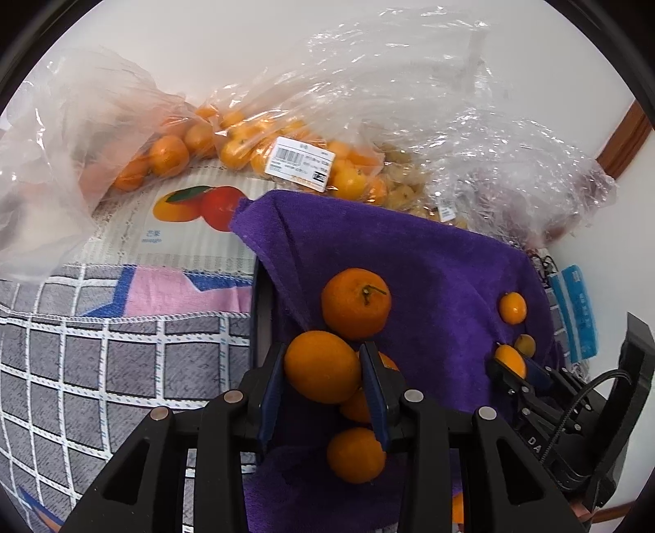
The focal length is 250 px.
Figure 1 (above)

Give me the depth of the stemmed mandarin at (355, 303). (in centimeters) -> About 13.6 centimeters.
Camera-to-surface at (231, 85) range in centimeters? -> About 17.9 centimeters.
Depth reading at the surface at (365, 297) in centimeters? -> About 13.7 centimeters.
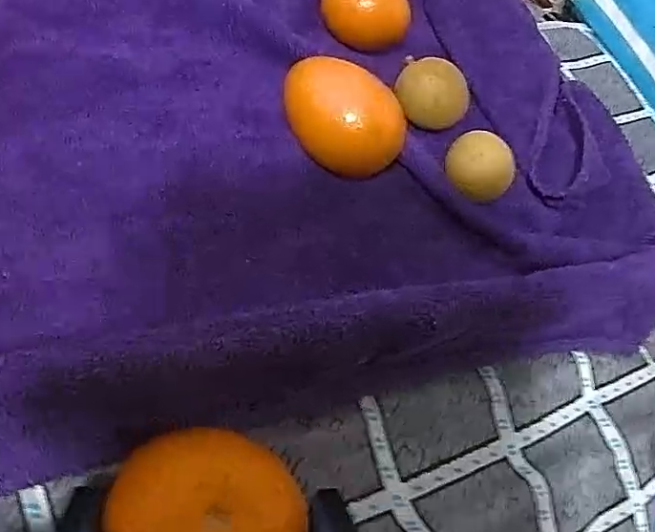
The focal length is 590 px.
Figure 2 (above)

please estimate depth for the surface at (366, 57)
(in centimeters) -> About 22.1 centimeters.
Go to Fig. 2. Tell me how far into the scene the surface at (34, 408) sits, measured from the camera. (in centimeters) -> About 8.8 centimeters.
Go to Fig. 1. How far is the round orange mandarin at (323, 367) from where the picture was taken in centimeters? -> About 10.3 centimeters.
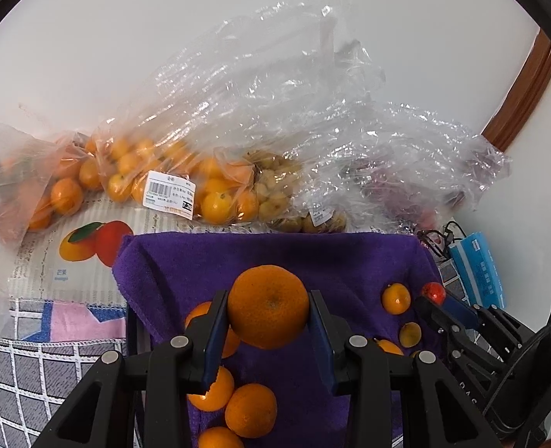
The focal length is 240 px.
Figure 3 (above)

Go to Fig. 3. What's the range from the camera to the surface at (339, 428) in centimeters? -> About 14.6 centimeters.
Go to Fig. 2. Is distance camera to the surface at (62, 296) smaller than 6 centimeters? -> Nope.
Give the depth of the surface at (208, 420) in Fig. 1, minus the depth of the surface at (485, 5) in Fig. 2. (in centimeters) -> -18.2 centimeters.
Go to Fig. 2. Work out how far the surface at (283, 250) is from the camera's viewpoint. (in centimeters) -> About 15.9 centimeters.
